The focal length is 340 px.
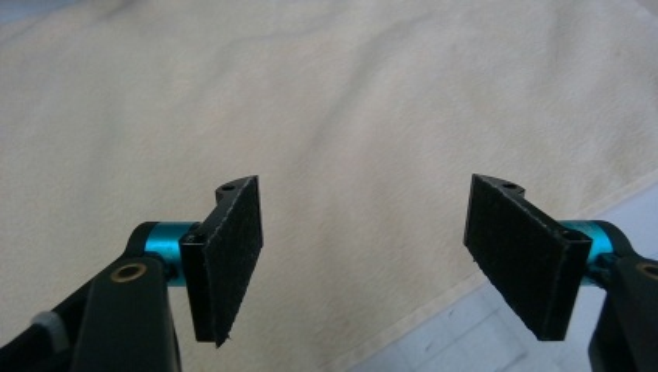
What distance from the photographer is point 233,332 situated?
15.1cm

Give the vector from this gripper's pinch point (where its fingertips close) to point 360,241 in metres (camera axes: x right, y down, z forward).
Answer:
(0.008, 0.022, 0.064)

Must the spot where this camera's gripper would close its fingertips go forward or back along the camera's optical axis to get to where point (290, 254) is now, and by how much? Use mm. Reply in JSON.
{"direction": "forward", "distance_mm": 59}

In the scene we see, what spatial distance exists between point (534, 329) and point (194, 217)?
0.523 ft

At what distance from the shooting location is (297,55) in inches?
9.74

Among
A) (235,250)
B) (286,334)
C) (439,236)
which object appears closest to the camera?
(235,250)

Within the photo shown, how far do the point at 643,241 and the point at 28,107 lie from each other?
1.246 ft

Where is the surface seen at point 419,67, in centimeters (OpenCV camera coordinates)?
(6.5, -8.4, 23.9)

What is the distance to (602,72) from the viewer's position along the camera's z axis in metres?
0.234

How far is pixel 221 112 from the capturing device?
22.1 centimetres

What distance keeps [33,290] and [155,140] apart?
0.325ft

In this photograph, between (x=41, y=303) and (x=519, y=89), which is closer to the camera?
(x=41, y=303)

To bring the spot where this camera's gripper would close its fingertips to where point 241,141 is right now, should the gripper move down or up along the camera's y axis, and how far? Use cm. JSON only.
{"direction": "up", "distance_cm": 3.4}

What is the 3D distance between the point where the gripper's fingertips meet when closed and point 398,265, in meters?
0.071

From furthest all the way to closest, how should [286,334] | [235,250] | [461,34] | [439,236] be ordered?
[461,34] → [439,236] → [286,334] → [235,250]

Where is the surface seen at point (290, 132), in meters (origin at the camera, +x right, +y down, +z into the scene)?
(-0.023, -0.033, 0.211)

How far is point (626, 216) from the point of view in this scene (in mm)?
180

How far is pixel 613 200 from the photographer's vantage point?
0.185 m

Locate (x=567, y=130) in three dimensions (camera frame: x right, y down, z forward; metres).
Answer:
(0.149, -0.034, 0.209)

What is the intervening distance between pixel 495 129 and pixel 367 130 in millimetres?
81

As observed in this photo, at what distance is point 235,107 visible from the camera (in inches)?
8.77

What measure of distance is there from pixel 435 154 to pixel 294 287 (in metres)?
0.113

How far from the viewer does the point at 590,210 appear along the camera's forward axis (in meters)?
0.182

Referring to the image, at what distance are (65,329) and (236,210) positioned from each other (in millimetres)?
41

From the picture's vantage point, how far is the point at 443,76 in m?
0.234

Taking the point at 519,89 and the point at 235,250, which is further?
the point at 519,89

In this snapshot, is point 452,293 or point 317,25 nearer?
point 452,293
